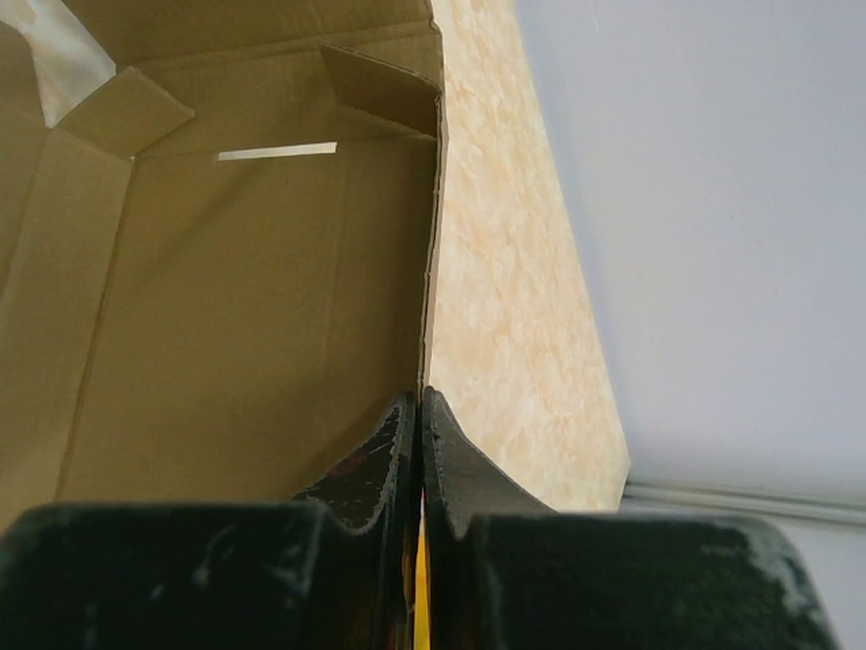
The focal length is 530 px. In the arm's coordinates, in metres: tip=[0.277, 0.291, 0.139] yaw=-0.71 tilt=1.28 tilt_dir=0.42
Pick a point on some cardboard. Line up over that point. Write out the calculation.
Cardboard: pixel (214, 324)
Spot straight below the gripper: (353, 402)
Offset right in the picture ≈ -0.019 m
Offset up in the picture ≈ 0.026 m
Picture right, in the arm's axes = (cos(yaw), sin(yaw)) = (cos(-0.71), sin(-0.71)) = (0.758, -0.652)
Picture up, in the arm's axes = (-sin(yaw), cos(yaw)) = (0.652, 0.758)
Move = offset right * picture right + offset up * picture up = -0.019 * (0.758, -0.652) + 0.026 * (0.652, 0.758) = (0.003, 0.032) m
New position = tip + move = (0.277, 0.291) + (0.003, 0.032) = (0.280, 0.323) m
Distance to move = sqrt(0.003^2 + 0.032^2) = 0.032 m
Lined up before moving (within 0.02 m)? 0.032 >= 0.02, so no
